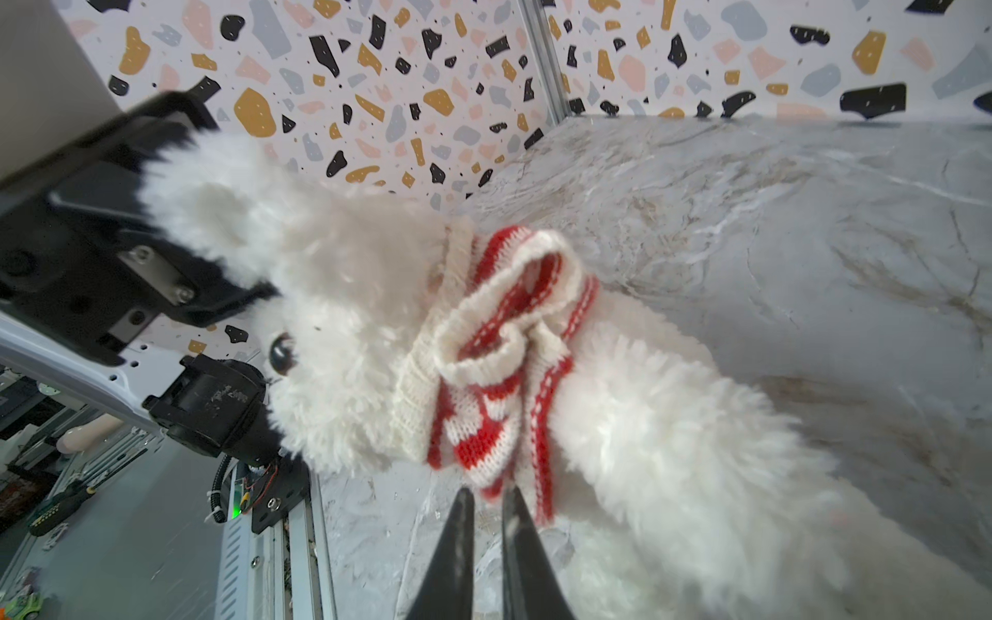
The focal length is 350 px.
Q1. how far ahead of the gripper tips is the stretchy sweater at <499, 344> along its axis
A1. Around 3.1 cm

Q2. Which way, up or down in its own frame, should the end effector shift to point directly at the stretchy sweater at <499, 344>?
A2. Up

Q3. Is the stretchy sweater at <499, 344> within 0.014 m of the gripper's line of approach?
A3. No

